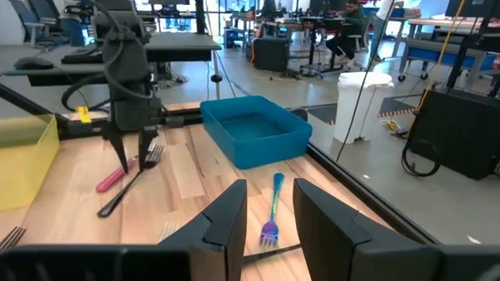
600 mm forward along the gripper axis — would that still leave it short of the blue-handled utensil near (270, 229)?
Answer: no
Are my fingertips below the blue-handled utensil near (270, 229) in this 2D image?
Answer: no
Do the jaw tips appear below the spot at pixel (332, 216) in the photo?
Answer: no
